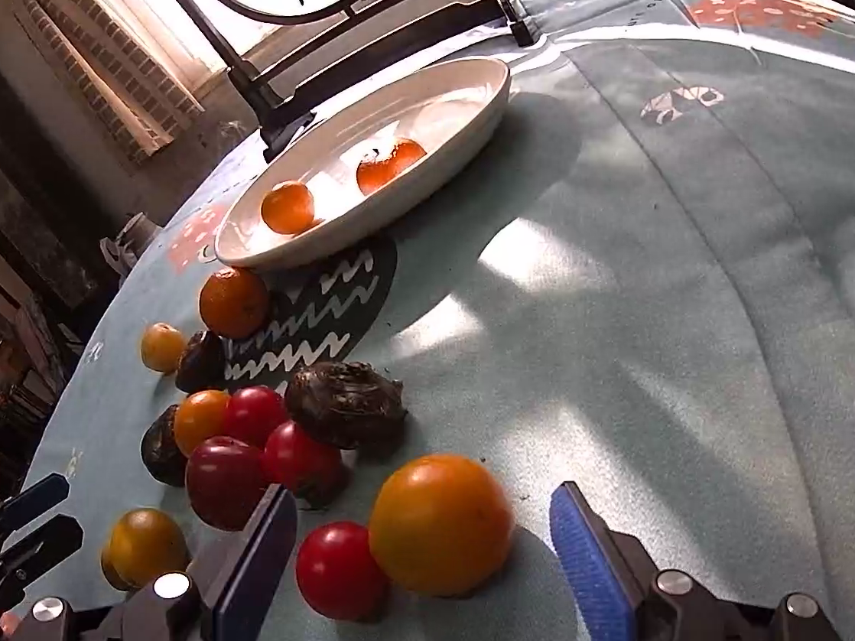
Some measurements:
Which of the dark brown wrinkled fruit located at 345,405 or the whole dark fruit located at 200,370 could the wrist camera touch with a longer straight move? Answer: the whole dark fruit
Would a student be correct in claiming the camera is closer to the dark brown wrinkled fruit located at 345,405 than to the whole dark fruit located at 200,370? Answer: yes
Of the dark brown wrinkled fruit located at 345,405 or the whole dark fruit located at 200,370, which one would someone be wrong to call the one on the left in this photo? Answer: the dark brown wrinkled fruit
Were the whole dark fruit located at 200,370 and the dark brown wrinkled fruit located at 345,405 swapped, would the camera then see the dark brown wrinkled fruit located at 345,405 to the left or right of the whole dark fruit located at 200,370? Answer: left
